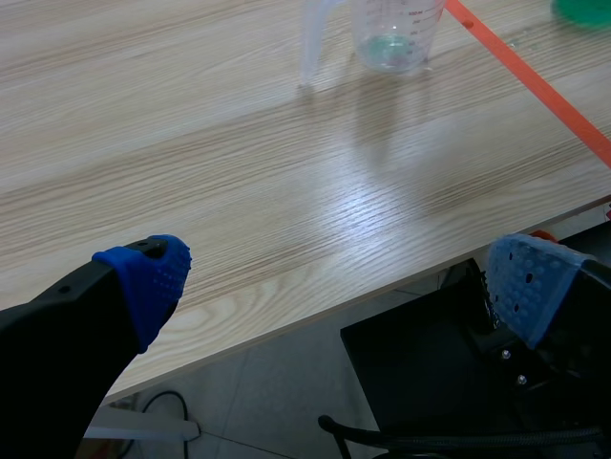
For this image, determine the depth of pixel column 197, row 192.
Roughly 12.1 inches.

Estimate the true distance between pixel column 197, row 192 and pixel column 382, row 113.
Around 6.9 inches, point to point.

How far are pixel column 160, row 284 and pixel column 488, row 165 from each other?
Approximately 11.1 inches.

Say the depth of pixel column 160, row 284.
3.8 inches or so.

